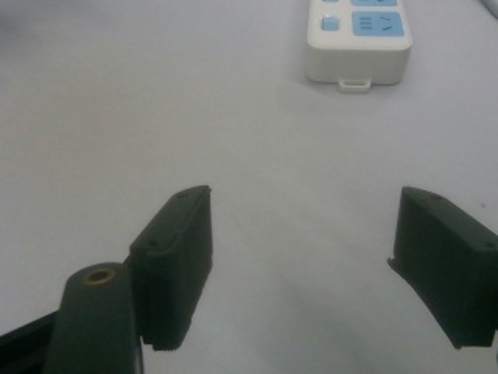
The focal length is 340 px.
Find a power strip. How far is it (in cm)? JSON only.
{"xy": [360, 36], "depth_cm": 23.1}
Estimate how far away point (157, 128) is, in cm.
22.8
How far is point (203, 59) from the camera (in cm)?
27.4
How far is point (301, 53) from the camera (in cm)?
27.3
